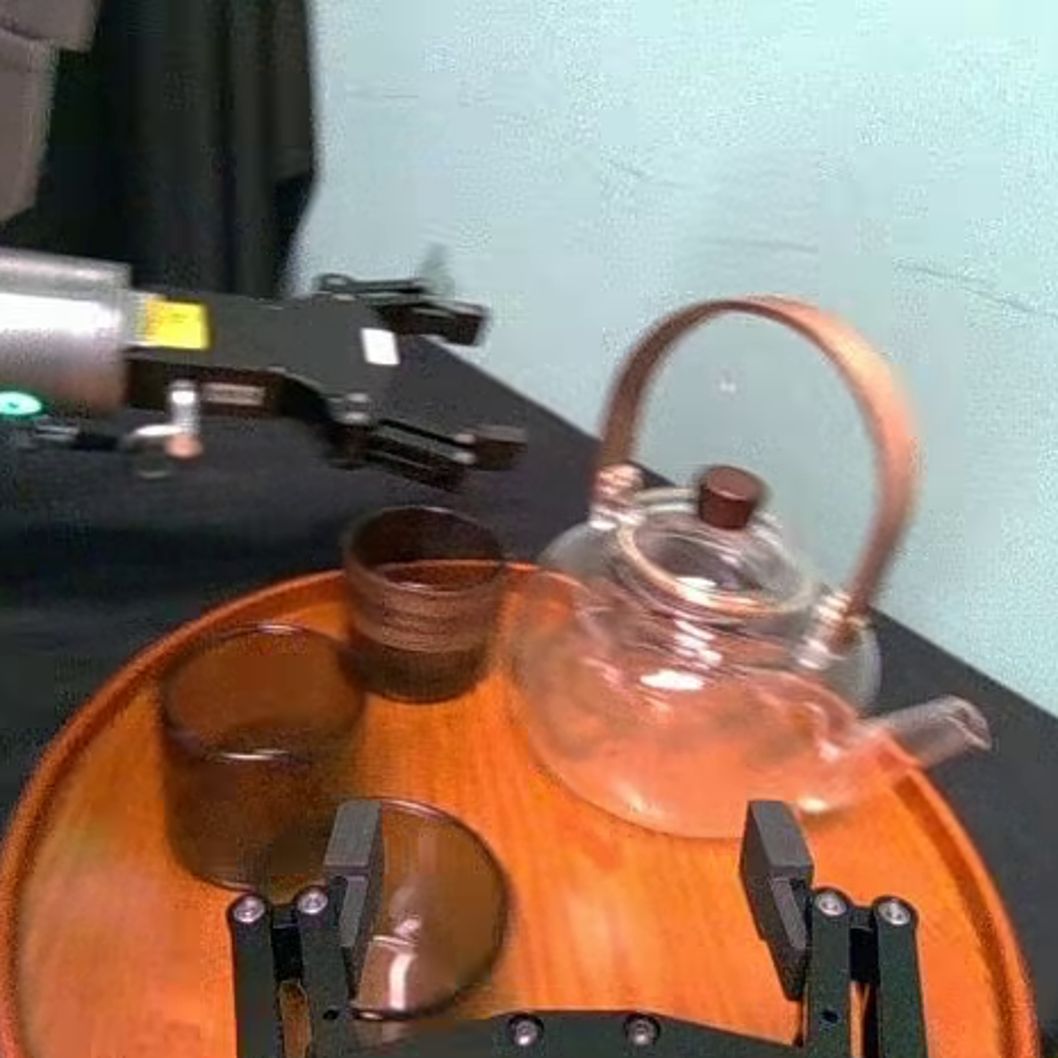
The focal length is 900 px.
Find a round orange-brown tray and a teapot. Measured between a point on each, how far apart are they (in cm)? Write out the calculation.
Round orange-brown tray: pixel (631, 920), depth: about 29.7 cm
Teapot: pixel (692, 672), depth: about 30.6 cm
Offset in the image plane: about 8.5 cm
Depth offset = 30.6 - 29.7 = 0.9 cm
Distance = sqrt(offset in the image plane^2 + depth offset^2) = sqrt(8.5^2 + 0.9^2) = 8.5 cm
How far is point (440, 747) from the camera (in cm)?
35.7
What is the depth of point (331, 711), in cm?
32.1
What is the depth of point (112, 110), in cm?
88.9
